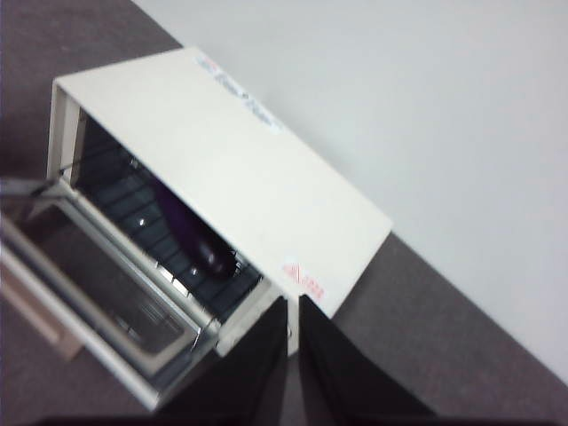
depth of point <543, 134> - 632 millimeters
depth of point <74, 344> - 448 millimeters
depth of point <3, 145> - 556 millimeters
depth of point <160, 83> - 474 millimeters
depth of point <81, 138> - 457 millimeters
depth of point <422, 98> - 693 millimeters
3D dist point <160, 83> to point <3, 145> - 264 millimeters
